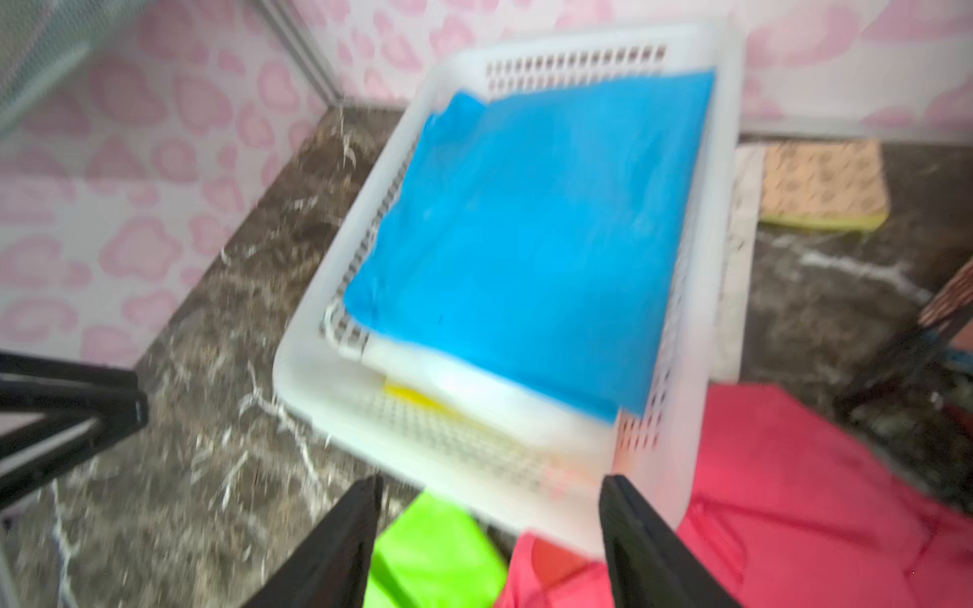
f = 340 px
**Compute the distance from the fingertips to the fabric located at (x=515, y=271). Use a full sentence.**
Measured from the fingertips, the fabric located at (x=515, y=271) is 145 millimetres away.

